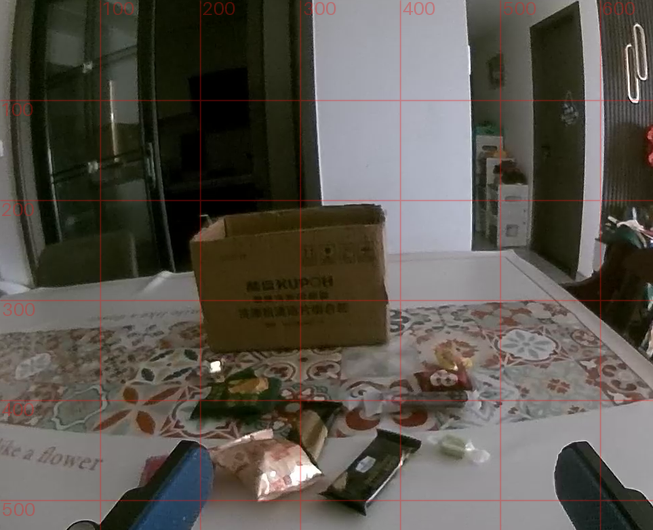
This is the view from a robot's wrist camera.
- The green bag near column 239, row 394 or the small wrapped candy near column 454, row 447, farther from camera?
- The green bag.
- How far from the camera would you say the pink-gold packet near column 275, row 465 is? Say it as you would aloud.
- Eleven inches.
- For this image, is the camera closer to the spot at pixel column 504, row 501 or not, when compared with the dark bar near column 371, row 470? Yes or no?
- Yes.
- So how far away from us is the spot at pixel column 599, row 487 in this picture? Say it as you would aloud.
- Three inches.
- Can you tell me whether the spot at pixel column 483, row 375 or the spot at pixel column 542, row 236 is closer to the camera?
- The spot at pixel column 483, row 375.
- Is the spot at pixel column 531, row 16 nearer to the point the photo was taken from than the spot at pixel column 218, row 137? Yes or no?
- No.
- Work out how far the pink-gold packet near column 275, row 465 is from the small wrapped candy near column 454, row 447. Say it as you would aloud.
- Six inches.
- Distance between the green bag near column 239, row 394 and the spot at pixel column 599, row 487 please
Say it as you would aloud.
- Fourteen inches.
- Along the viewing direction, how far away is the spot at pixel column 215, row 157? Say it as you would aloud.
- Seventy-one inches.
